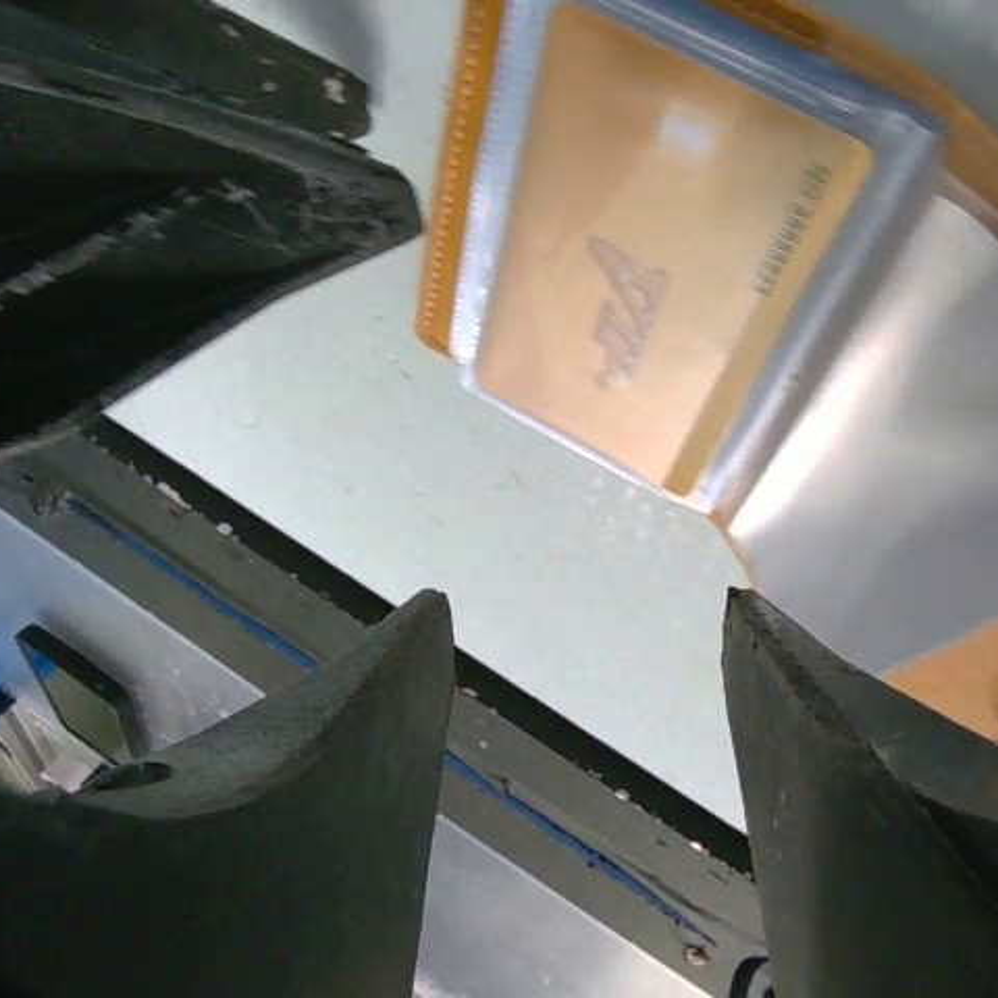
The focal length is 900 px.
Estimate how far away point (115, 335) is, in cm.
14.5
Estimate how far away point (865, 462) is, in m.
0.153
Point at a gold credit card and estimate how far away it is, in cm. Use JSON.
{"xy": [689, 181], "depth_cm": 14.4}
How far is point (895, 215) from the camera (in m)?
0.134
